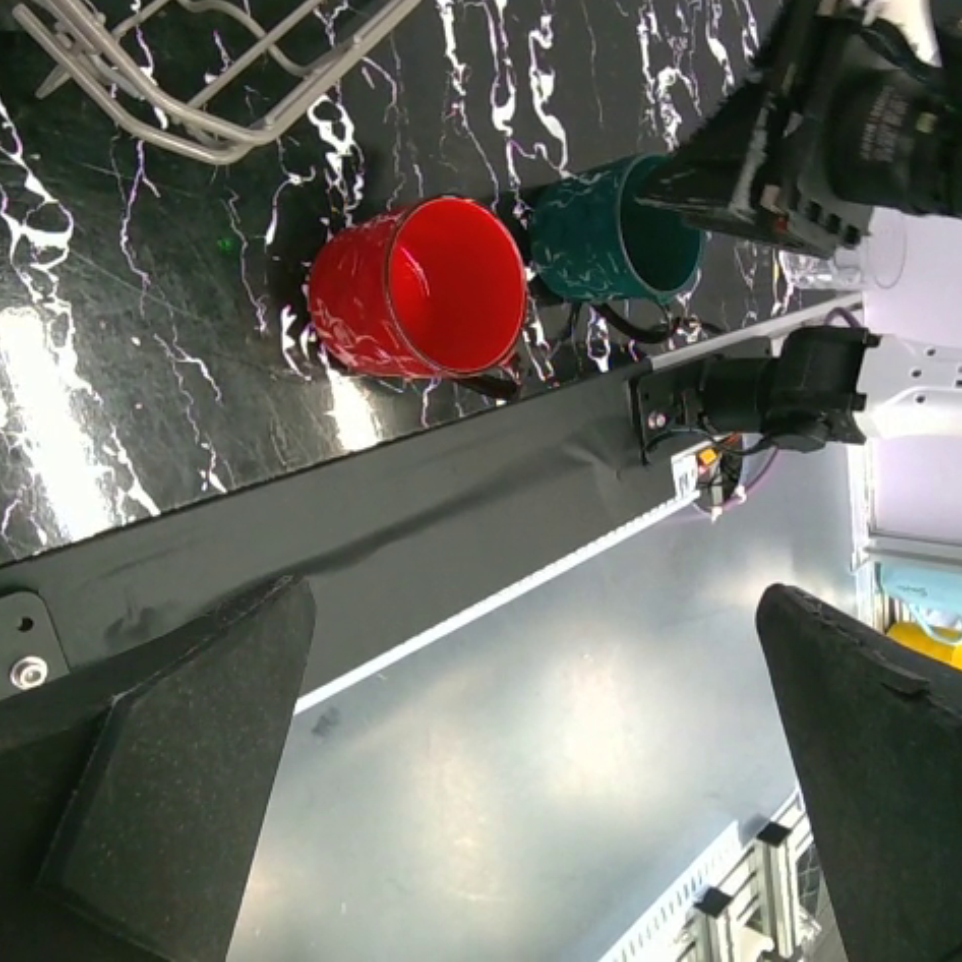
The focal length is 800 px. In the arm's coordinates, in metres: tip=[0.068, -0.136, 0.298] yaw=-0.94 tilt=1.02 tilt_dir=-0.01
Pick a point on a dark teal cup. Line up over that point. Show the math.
Dark teal cup: pixel (598, 245)
Spot straight below the gripper: (88, 468)
Gap right in the image: about 0.272 m
Gap up in the image: about 0.127 m
Image right, in the arm's axes = (cos(yaw), sin(yaw)) = (cos(-0.94), sin(-0.94)) = (0.590, -0.808)
Image up, in the arm's axes = (-sin(yaw), cos(yaw)) = (0.808, 0.590)
Move = gap right * image right + gap up * image up = 0.272 * (0.590, -0.808) + 0.127 * (0.808, 0.590) = (0.263, -0.145) m
Target = tip + move = (0.068, -0.136) + (0.263, -0.145) = (0.331, -0.281) m
Distance to move = sqrt(0.263^2 + (-0.145)^2) = 0.300 m
Lined up already (within 0.02 m)? 0.300 >= 0.02, so no
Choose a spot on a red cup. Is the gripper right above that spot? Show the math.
Red cup: pixel (417, 289)
Spot straight below the gripper: (88, 468)
Gap right in the image: about 0.175 m
Gap up in the image: about 0.095 m
Image right, in the arm's axes = (cos(yaw), sin(yaw)) = (cos(-0.94), sin(-0.94)) = (0.590, -0.808)
Image up, in the arm's axes = (-sin(yaw), cos(yaw)) = (0.808, 0.590)
Move = gap right * image right + gap up * image up = 0.175 * (0.590, -0.808) + 0.095 * (0.808, 0.590) = (0.180, -0.085) m
Target = tip + move = (0.068, -0.136) + (0.180, -0.085) = (0.248, -0.221) m
Distance to move = sqrt(0.180^2 + (-0.085)^2) = 0.199 m
Lined up (within 0.02 m)? 0.199 >= 0.02, so no
